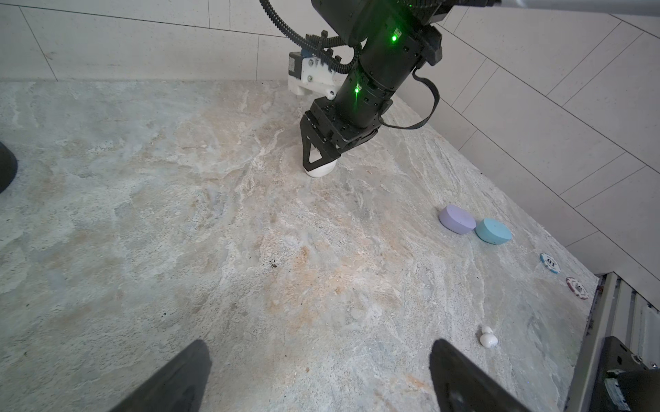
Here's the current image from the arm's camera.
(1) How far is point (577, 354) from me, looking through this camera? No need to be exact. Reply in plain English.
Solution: Looks like 14 in.
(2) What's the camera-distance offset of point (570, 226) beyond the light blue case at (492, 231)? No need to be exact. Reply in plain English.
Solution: About 5 in.
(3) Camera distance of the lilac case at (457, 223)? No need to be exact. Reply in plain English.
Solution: I'd estimate 16 in.
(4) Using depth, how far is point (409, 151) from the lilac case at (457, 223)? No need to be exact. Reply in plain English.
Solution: I'd say 8 in.
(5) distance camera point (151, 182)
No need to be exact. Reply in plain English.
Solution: 11 in.
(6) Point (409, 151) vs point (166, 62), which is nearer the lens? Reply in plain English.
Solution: Point (166, 62) is in front.
